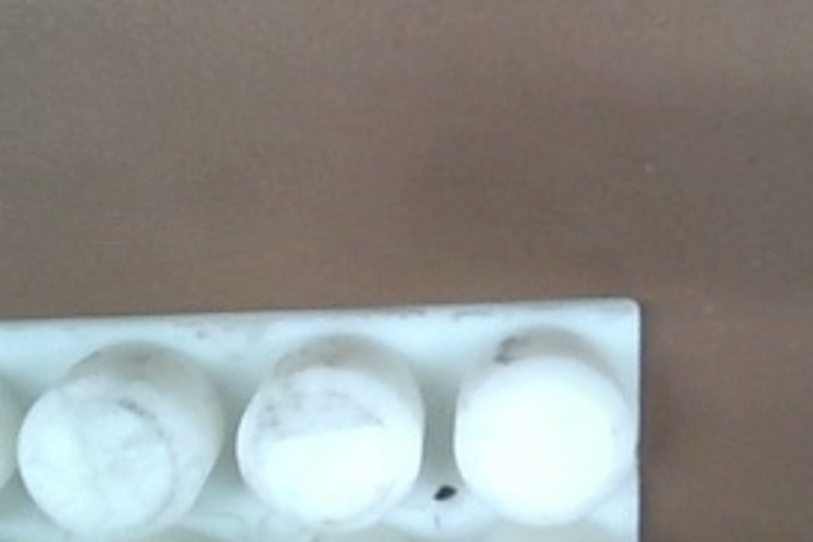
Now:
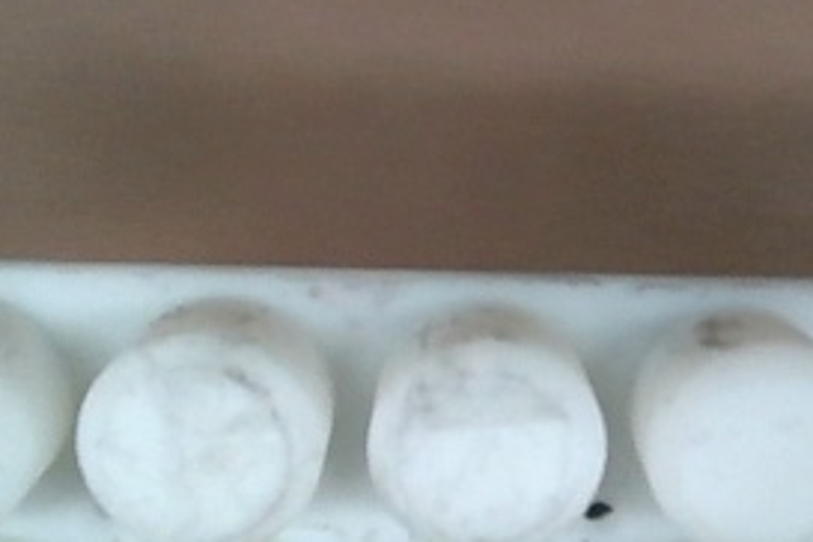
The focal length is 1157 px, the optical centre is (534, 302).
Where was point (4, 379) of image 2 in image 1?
moved
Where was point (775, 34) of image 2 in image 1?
out of view
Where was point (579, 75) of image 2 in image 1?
out of view
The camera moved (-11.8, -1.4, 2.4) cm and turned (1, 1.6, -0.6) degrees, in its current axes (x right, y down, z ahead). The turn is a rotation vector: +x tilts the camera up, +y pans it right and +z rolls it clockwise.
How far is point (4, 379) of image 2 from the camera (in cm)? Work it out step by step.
Match in image 1: it moved, so can't triangulate
Estimated depth: about 12.7 cm
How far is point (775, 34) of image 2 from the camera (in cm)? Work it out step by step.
Match in image 1: out of view, so can't triangulate
Estimated depth: about 14.4 cm
